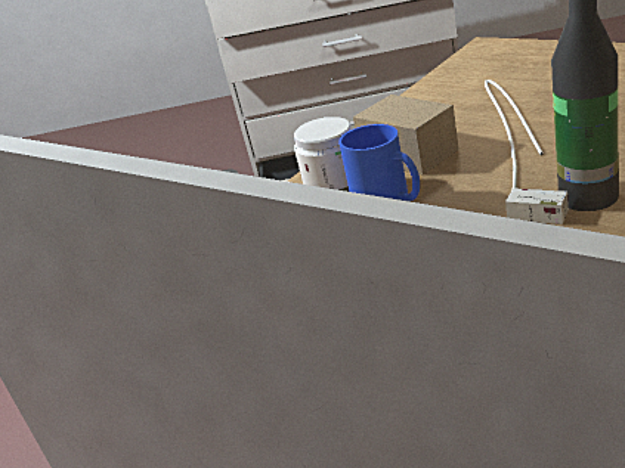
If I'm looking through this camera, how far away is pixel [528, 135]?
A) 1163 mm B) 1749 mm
A)
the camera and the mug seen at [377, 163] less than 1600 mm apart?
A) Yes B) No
A)
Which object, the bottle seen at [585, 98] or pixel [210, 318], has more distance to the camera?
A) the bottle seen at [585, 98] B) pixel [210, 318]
A)
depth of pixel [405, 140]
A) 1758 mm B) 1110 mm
B)
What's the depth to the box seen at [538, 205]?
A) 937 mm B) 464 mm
A)
